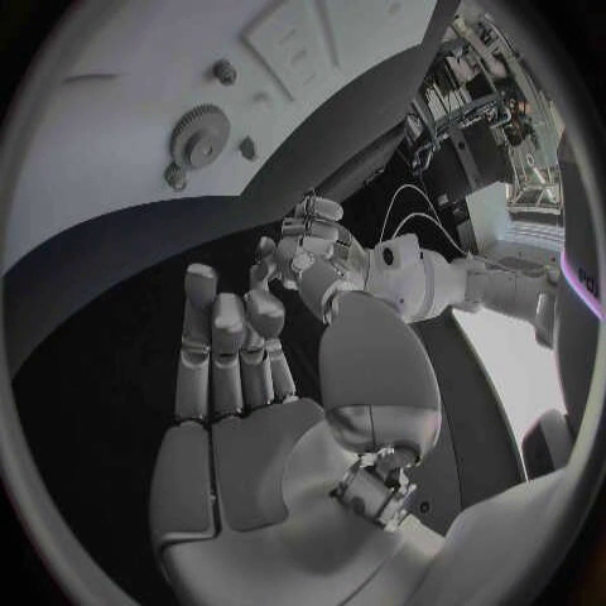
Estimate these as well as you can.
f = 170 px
Operator: Does pixel (312, 150) appear closer to the camera than pixel (292, 131) in this picture?
Robot: no
Operator: Give me the depth of pixel (260, 152). Reply in plain English.
Robot: Along the camera's viewing axis, pixel (260, 152) is 21.8 centimetres out.
Operator: Which object, pixel (278, 184) or pixel (172, 201), has more distance to the camera? Reply in plain English.
Robot: Seen from the camera, of pixel (278, 184) and pixel (172, 201) the further one is pixel (278, 184).
Operator: At what distance from the camera does pixel (306, 159) appear? Reply in plain English.
Robot: Pixel (306, 159) sits 35.7 centimetres from the camera.
